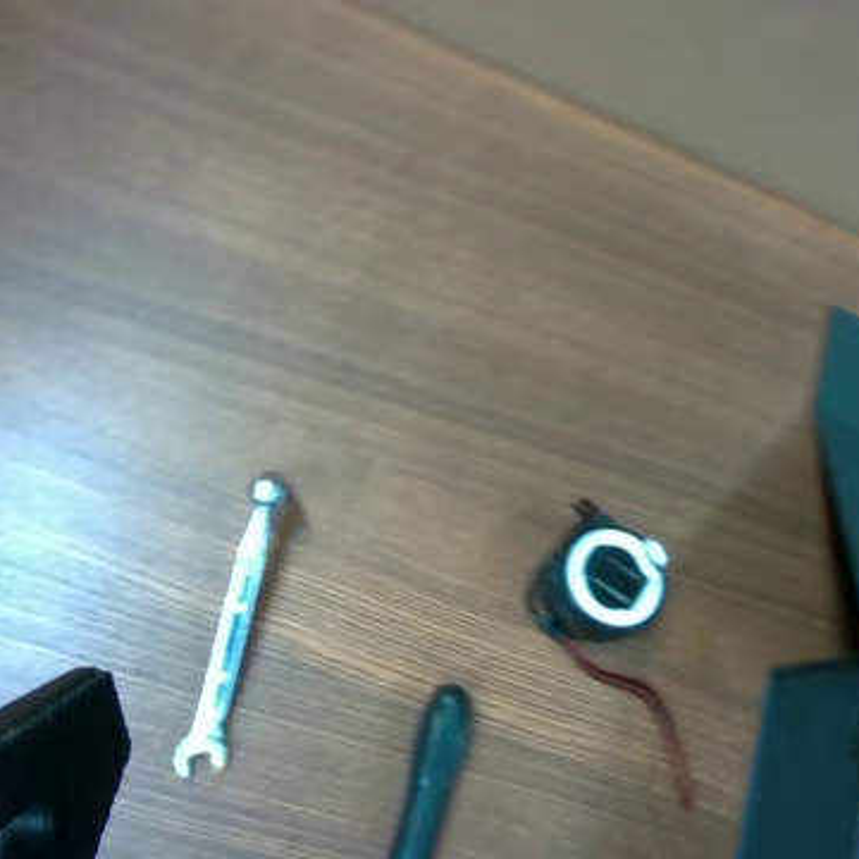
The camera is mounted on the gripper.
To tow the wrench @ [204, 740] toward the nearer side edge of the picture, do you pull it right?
no

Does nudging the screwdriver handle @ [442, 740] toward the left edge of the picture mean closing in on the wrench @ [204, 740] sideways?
yes

